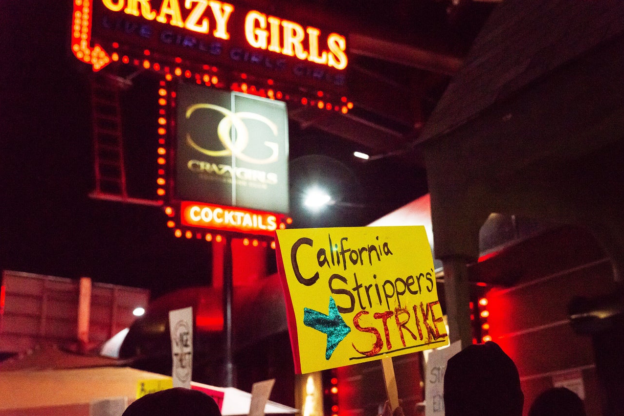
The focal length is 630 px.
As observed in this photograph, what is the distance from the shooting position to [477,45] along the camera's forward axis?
6242 millimetres

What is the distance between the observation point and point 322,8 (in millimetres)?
11350

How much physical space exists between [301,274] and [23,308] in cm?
2528

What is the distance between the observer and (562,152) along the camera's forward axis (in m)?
4.82

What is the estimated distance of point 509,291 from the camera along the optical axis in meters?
8.59

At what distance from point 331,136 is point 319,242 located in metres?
14.4

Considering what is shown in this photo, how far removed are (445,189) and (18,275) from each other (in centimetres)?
2380

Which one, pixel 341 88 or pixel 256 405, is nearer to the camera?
pixel 256 405

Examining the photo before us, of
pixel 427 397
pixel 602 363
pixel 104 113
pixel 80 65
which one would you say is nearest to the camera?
pixel 427 397

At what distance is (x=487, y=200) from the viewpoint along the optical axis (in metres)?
5.79

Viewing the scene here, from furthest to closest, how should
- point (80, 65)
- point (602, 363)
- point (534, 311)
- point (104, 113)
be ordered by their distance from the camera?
point (104, 113) → point (80, 65) → point (534, 311) → point (602, 363)

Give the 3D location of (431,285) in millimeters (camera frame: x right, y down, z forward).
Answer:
(678, 441, 3553)

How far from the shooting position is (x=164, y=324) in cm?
1507

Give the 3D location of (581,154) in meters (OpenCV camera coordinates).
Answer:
(2.06, -0.41, 4.80)

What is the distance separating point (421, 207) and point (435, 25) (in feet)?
15.3

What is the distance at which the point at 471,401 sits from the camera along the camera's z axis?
217 cm

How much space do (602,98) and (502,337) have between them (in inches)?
190

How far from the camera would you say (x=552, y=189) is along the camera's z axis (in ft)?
21.0

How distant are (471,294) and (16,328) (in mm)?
22104

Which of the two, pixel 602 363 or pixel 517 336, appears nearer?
pixel 602 363

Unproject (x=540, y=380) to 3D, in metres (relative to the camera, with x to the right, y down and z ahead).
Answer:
(2.85, 2.16, 7.84)

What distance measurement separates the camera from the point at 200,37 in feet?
32.2
